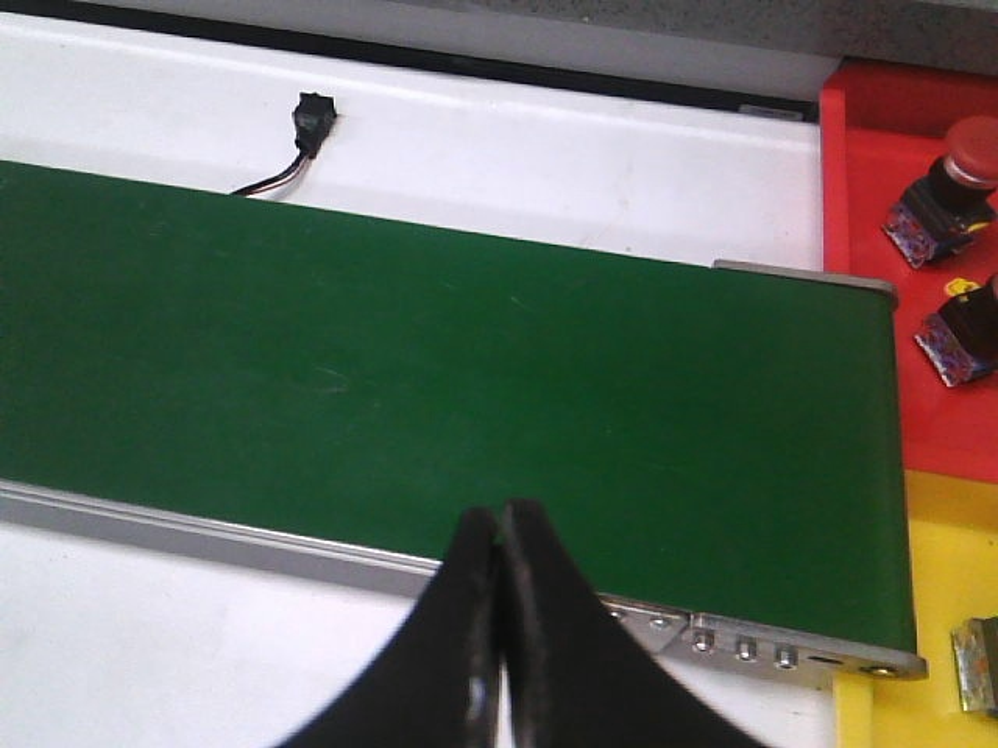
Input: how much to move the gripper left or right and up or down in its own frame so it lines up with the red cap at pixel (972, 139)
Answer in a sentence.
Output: It's 0.217 metres right and 0.039 metres up in the gripper's frame.
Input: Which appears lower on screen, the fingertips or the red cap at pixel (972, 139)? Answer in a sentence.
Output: In the shot, the fingertips appear lower than the red cap at pixel (972, 139).
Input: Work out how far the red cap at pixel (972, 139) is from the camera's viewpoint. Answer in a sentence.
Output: The camera is separated from the red cap at pixel (972, 139) by 0.360 metres.
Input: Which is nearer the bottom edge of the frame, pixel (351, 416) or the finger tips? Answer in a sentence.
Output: The finger tips are nearer the bottom of the frame than pixel (351, 416).
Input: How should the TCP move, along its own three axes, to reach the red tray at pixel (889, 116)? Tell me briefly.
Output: Move 0.225 metres right, 0.044 metres up and 0.377 metres forward.
